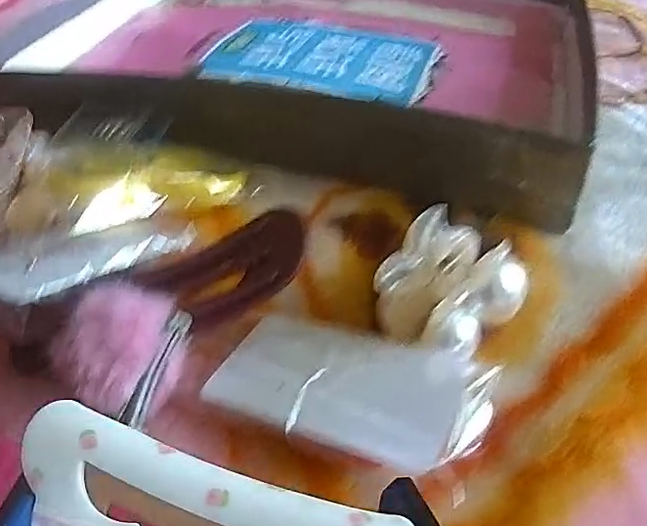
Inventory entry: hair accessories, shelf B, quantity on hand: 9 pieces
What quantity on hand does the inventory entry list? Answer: The entry lists 9 pieces on hand.
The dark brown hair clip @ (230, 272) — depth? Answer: about 18.9cm
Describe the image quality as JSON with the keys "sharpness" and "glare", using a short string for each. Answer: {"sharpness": "soft and somewhat blurry", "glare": "bright reflections on the plastic packets"}
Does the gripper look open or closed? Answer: Apparently open, tips apart
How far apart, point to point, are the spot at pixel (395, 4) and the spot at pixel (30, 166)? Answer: about 28.4cm
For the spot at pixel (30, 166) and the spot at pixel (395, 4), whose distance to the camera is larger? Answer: the spot at pixel (395, 4)
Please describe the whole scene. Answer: Several hair accessories and small clear plastic packets lie on a colorful patterned cloth in pink, orange and white. Among them are a fluffy pink pom-pom, a dark reddish-brown clip, a pearly flower and, near the bottom edge, a white piece printed with strawberries. A dark-sided box with a pink interior and a blue label sits behind them.
